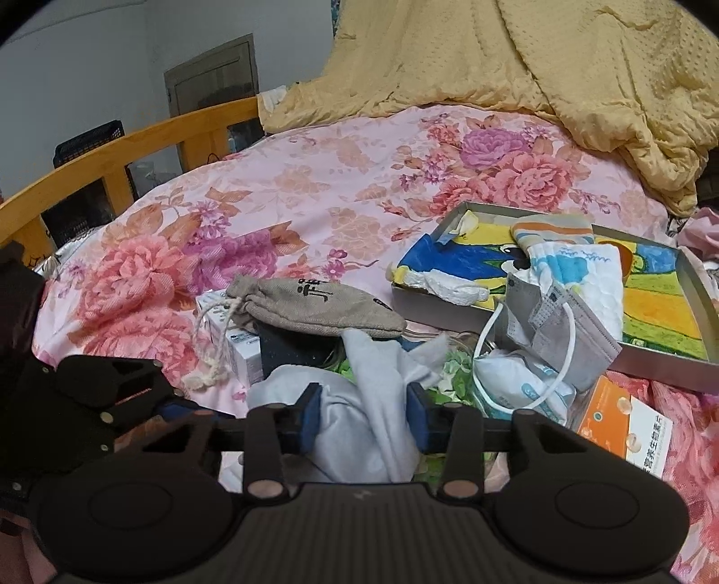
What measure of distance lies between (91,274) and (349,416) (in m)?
0.368

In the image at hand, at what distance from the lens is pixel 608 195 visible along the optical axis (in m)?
0.446

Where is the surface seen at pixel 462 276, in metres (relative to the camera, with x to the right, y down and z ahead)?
(0.111, -0.041, 0.365)

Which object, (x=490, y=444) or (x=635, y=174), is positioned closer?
(x=490, y=444)

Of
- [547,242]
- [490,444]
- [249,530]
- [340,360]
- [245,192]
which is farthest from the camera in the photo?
[245,192]

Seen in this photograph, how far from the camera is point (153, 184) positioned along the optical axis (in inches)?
71.37

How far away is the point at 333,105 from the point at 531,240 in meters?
0.610

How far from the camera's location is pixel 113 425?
0.128 metres

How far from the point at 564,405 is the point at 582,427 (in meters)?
0.024

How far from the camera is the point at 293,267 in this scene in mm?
377

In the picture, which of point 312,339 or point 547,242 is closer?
point 312,339

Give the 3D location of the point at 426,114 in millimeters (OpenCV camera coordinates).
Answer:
(133, -423, 614)

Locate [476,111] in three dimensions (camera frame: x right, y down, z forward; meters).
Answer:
(0.235, -0.421, 0.580)

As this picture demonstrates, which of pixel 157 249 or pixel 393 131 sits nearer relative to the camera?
pixel 157 249

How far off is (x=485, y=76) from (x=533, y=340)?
683 mm

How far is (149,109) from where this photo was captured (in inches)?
66.65

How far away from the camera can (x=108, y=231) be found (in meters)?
0.324

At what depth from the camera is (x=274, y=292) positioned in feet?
0.802

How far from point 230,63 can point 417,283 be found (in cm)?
177.9

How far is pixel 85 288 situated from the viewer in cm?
27.9

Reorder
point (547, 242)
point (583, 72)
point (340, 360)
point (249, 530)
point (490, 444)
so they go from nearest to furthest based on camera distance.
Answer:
point (249, 530) < point (490, 444) < point (340, 360) < point (547, 242) < point (583, 72)

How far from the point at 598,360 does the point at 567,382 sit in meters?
0.033

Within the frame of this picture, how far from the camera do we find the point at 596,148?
447mm
